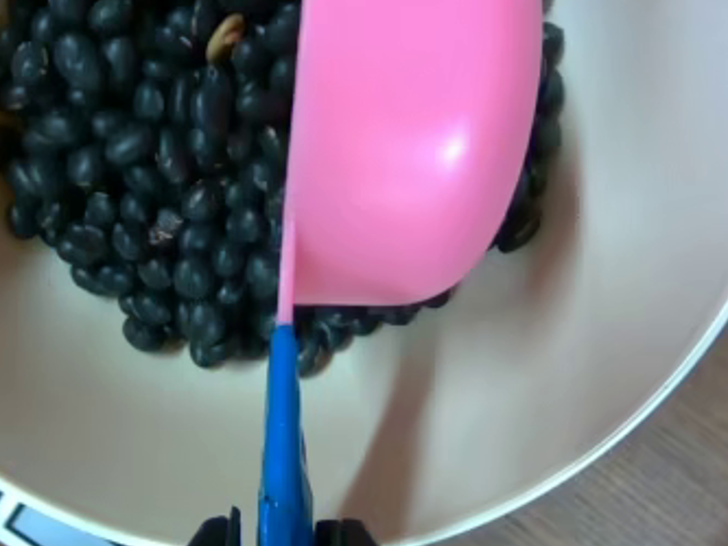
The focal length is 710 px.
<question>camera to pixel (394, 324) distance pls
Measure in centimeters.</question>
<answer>About 17.5 centimeters.</answer>
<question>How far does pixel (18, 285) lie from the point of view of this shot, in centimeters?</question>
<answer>About 15.0 centimeters.</answer>
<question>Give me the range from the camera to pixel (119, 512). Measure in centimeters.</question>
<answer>About 11.9 centimeters.</answer>
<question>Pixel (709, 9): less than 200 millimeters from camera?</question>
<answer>Yep.</answer>
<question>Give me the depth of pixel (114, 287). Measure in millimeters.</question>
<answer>About 159 millimeters.</answer>
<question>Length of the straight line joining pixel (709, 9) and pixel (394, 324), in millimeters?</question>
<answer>About 90 millimeters.</answer>
